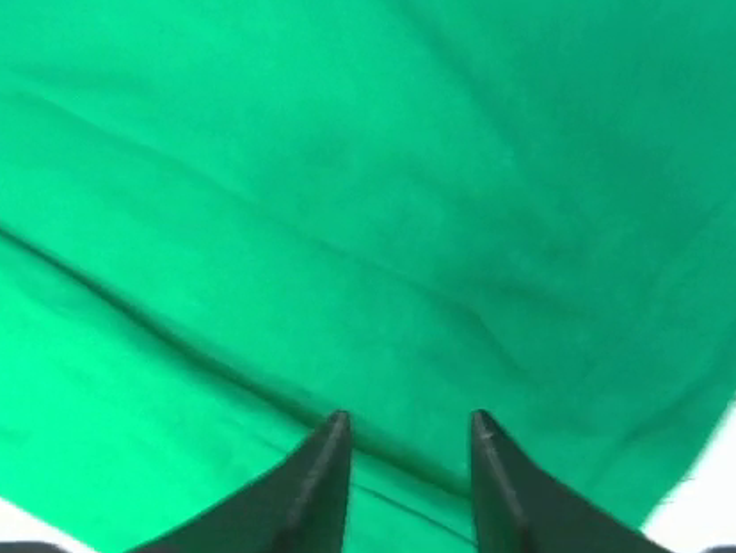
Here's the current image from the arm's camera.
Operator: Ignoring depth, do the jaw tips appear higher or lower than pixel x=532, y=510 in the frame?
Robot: The jaw tips are higher in the frame.
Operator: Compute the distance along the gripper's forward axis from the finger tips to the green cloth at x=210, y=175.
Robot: Roughly 70mm ahead of the tips.
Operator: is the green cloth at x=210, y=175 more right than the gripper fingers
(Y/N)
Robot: N
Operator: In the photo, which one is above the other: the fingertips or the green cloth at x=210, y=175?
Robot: In the photo, the green cloth at x=210, y=175 is above the fingertips.
